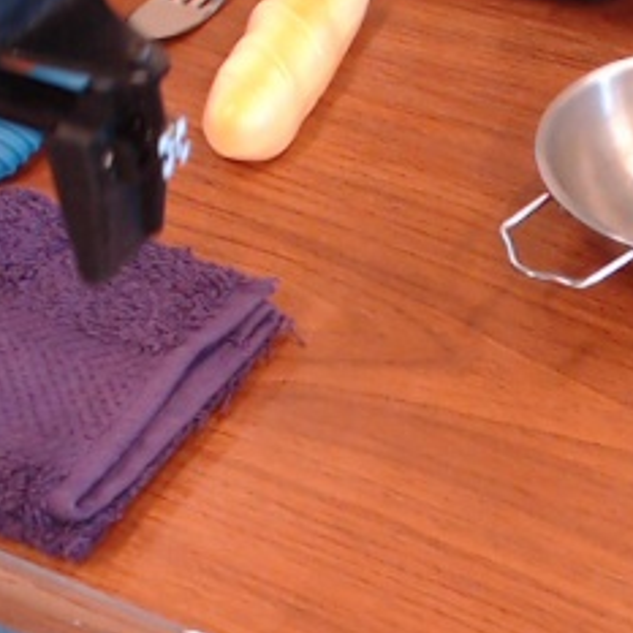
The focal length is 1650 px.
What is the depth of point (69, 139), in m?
0.372
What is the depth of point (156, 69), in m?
0.362
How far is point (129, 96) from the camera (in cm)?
37.6
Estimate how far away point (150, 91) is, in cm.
36.9
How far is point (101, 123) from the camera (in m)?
0.370
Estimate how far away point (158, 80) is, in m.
0.384
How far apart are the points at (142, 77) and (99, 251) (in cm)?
5.2
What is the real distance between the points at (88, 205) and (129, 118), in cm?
2.3
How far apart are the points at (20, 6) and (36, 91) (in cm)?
2.2
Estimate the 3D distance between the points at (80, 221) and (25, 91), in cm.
3.3
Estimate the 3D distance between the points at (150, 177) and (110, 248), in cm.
2.2
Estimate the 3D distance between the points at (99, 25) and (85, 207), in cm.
4.3
